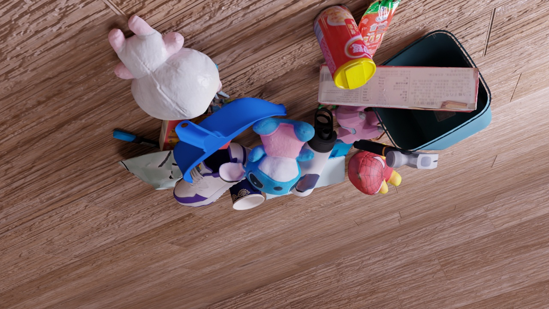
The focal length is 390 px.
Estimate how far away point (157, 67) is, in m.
0.544
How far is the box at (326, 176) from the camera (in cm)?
107.1
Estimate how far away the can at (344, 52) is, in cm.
63.0
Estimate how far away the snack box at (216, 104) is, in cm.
78.6
